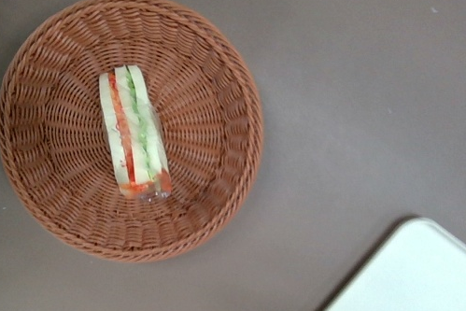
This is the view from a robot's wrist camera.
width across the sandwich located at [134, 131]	5.2 centimetres.
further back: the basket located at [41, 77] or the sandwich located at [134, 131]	The basket.
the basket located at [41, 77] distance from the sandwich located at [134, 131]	14.1 centimetres.
